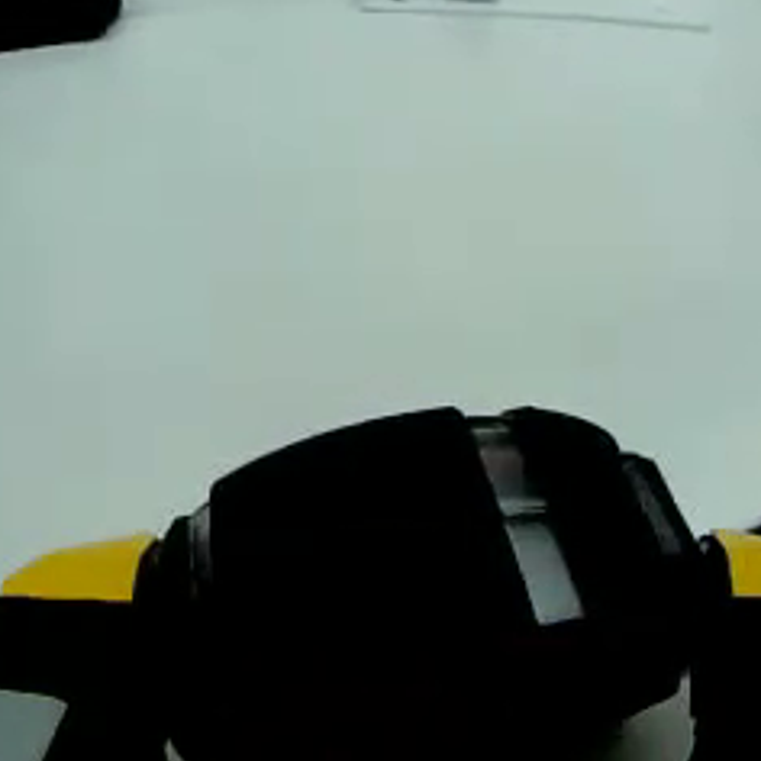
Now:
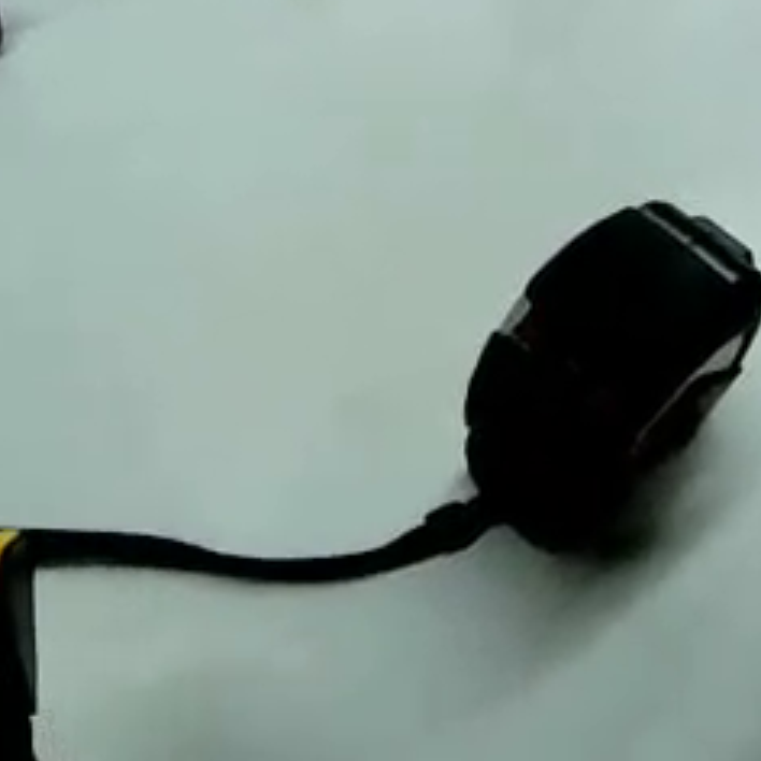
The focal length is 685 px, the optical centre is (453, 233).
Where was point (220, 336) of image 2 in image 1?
[100, 377]
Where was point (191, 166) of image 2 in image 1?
[199, 189]
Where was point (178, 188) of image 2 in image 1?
[170, 209]
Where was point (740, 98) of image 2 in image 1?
out of view
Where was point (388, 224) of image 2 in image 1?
[360, 311]
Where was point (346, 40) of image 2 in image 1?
[453, 94]
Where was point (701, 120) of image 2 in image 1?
out of view
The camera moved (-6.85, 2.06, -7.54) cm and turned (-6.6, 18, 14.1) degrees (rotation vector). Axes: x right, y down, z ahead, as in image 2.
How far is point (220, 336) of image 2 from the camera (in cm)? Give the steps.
Same point in image 1: (100, 377)
Lens distortion: too large to triangulate
Depth by eye ≈ 22.7 cm
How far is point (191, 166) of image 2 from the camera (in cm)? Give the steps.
Same point in image 1: (199, 189)
Lens distortion: too large to triangulate
Depth by eye ≈ 30.0 cm
